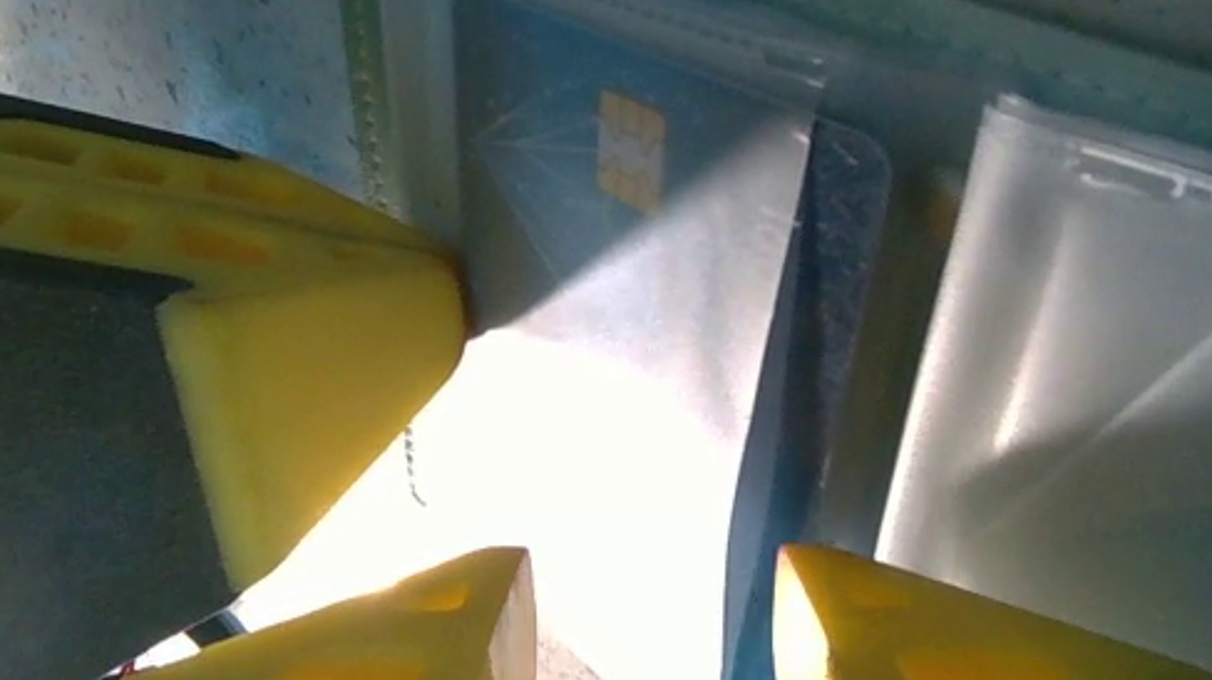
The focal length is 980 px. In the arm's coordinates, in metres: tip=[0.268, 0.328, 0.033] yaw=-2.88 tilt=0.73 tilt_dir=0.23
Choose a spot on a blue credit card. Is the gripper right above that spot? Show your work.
Blue credit card: pixel (589, 137)
Spot straight below the gripper: (748, 512)
Gap right in the picture ≈ -0.022 m
Gap up in the picture ≈ 0.038 m
Picture right, in the arm's axes = (cos(yaw), sin(yaw)) = (cos(-2.88), sin(-2.88)) = (-0.966, -0.259)
Picture up, in the arm's axes = (-sin(yaw), cos(yaw)) = (0.259, -0.966)
Move = gap right × picture right + gap up × picture up = -0.022 × (-0.966, -0.259) + 0.038 × (0.259, -0.966) = (0.031, -0.031) m
Goal = tip + move = (0.268, 0.328) + (0.031, -0.031) = (0.299, 0.297) m
Length of the move = √(0.031² + (-0.031)²) = 0.044 m
Lined up (within 0.02 m)? 0.044 ≥ 0.02, so no
